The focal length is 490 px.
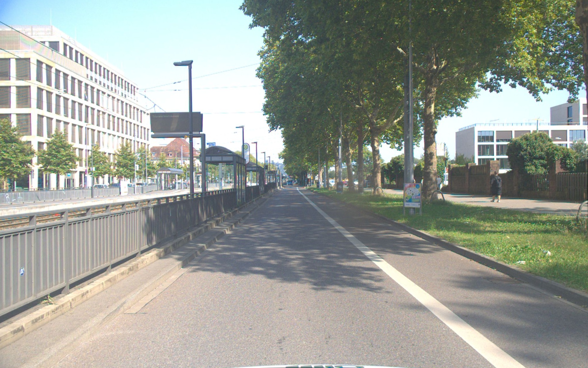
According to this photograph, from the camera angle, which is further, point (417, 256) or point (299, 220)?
point (299, 220)

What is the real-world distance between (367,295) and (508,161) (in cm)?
3076

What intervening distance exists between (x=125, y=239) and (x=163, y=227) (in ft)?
7.86

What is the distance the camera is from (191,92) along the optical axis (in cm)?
1450

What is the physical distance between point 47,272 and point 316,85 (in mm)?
30536

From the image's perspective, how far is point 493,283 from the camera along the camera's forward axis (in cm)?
726

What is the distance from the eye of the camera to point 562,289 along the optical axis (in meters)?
6.72

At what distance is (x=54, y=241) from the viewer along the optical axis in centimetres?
544

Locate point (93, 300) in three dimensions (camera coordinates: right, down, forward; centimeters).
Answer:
(-248, 137, 598)

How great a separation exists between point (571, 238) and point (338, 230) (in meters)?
6.40

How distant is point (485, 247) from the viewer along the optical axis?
32.5ft

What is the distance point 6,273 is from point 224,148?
76.7 feet

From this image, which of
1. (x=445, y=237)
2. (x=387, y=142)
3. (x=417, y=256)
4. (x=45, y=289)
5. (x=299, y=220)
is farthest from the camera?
(x=387, y=142)

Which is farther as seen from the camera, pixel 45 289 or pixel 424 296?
pixel 424 296

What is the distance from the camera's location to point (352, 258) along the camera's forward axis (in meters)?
9.63

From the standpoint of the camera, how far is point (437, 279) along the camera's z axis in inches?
300

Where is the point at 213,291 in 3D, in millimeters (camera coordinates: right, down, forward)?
(-1189, 1469, 6913)

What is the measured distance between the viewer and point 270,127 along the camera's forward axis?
37496mm

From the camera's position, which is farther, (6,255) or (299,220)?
(299,220)

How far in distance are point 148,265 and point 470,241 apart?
6.73 meters

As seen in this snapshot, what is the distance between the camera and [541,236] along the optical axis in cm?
1107

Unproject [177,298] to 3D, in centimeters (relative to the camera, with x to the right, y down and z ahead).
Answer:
(-156, 144, 637)

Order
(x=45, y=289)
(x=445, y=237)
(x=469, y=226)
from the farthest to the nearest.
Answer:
(x=469, y=226), (x=445, y=237), (x=45, y=289)
